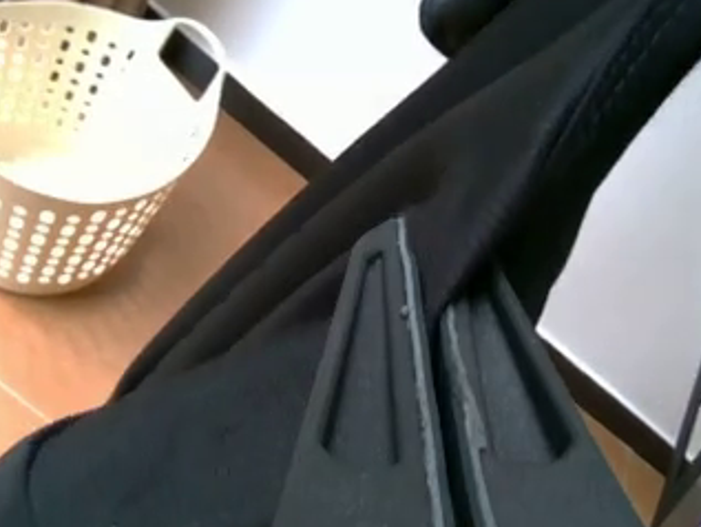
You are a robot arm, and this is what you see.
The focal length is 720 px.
The distance from the camera to the surface at x=580, y=366 is 1.6 meters.
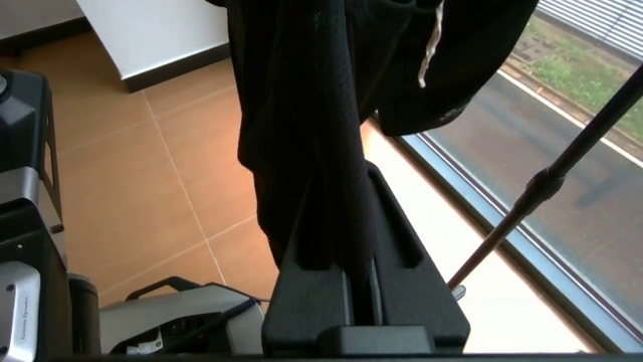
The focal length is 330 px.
The distance from the camera to the surface at x=527, y=314 is 1.0 meters.
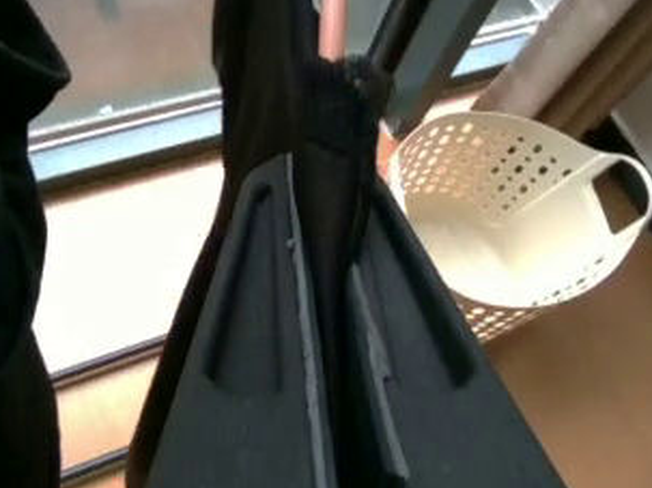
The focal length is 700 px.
The distance from the camera to the surface at x=136, y=54 is 1.1 meters.
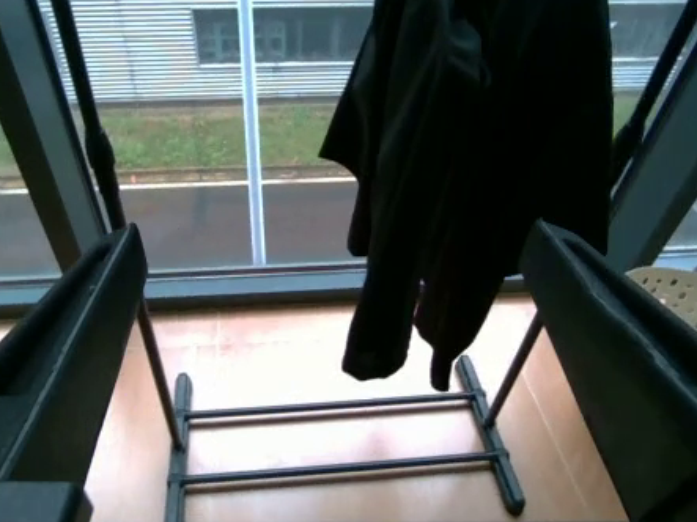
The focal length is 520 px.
The distance from the camera to the surface at x=147, y=398 is 1.3 meters.
